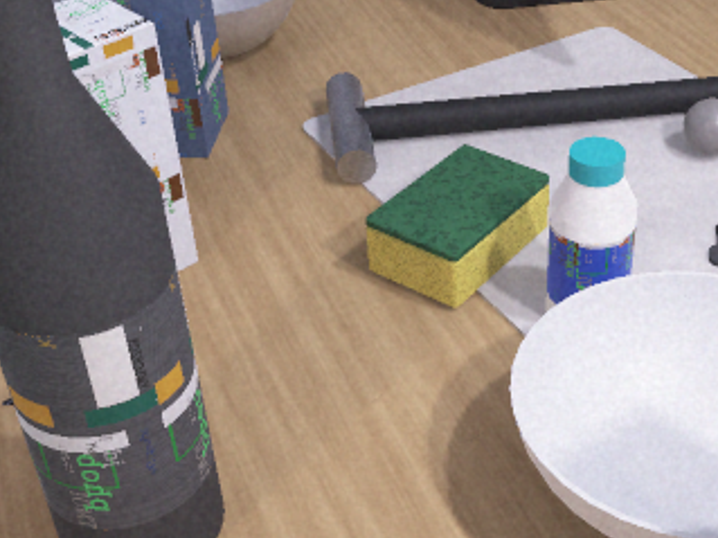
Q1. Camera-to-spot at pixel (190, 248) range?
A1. 72.8 centimetres, roughly.

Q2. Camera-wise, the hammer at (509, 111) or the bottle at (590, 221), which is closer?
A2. I'd say the bottle.

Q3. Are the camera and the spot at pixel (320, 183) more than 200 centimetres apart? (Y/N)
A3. N

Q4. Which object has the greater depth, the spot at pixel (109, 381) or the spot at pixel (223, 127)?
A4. The spot at pixel (223, 127) lies farther out.

